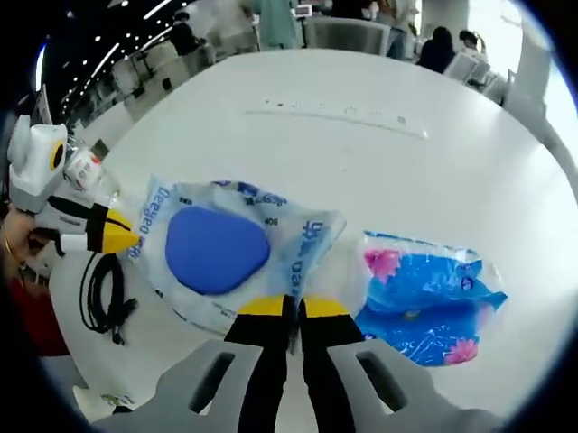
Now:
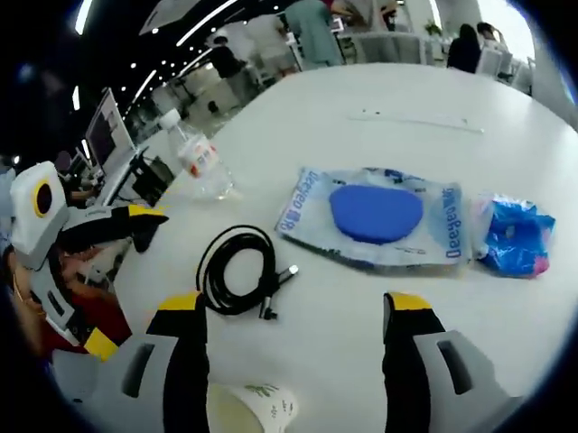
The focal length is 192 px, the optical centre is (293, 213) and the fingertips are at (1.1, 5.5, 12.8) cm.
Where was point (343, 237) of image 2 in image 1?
[171, 277]
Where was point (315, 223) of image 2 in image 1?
[154, 253]
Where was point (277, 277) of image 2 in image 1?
[122, 307]
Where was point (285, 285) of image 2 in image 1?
[131, 315]
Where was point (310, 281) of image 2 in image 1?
[148, 317]
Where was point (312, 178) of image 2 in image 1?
[161, 195]
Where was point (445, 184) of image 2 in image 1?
[312, 214]
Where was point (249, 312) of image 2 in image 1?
[108, 333]
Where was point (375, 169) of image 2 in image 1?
[226, 182]
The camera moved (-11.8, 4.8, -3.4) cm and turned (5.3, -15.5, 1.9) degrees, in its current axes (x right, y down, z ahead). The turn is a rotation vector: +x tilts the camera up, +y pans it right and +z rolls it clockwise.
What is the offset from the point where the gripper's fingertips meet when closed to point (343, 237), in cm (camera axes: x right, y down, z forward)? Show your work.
In image 1: (171, 277)
Lens distortion: too large to triangulate
Estimated depth ≈ 18.8 cm
Right of the camera ≈ 5.1 cm
Down from the camera ≈ 2.5 cm
Offset = (right, down, depth) − fingertips = (5.1, 2.5, 18.8) − (1.1, 5.5, 12.8) = (4.0, -3.0, 6.0) cm
Is that point where the fingertips would close? no
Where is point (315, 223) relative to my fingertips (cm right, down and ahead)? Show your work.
In image 1: (154, 253)
Lens distortion: too large to triangulate
Estimated depth ≈ 21.3 cm
Right of the camera = (x − centre x) × depth / focal length = (315 − 293) × 21.3 / 192 = 2.4 cm
Down from the camera = (y − centre y) × depth / focal length = (223 − 213) × 21.3 / 192 = 1.1 cm
Offset = (right, down, depth) − fingertips = (2.4, 1.1, 21.3) − (1.1, 5.5, 12.8) = (1.3, -4.4, 8.5) cm
Is that point where the fingertips would close? no
